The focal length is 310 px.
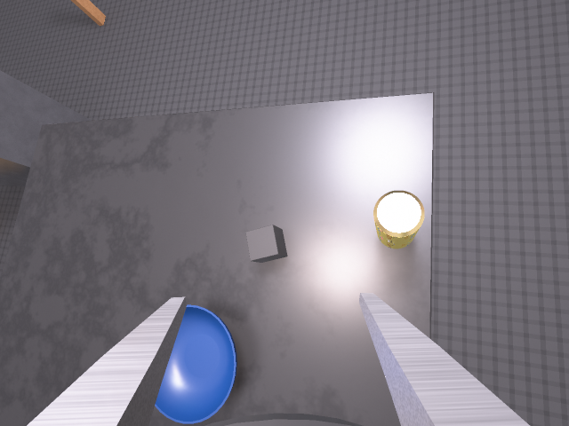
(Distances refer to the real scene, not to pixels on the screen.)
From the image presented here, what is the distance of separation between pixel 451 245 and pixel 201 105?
1310 mm

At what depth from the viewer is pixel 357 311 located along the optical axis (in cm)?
45.1

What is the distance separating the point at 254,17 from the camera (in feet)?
5.21

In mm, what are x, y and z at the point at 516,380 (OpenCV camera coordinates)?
(715, 518, 949)

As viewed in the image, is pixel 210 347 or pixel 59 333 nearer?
pixel 210 347

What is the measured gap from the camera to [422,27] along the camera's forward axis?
1.29 m

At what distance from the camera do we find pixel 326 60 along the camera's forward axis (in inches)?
55.10

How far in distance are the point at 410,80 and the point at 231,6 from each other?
1059 mm

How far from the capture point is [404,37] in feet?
4.28

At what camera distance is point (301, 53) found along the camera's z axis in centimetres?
145.0

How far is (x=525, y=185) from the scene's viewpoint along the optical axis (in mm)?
1051

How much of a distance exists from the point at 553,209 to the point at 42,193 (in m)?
1.48

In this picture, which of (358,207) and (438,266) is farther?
(438,266)

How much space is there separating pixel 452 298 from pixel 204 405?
903mm

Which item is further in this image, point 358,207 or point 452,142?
point 452,142

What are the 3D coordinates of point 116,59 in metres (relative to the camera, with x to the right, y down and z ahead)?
(-1.020, -0.934, 1.860)

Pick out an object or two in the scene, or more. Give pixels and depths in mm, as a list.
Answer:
- bowl (198, 368): 505 mm
- can (397, 218): 333 mm
- cube (266, 244): 468 mm

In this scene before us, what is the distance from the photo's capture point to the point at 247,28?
1586mm
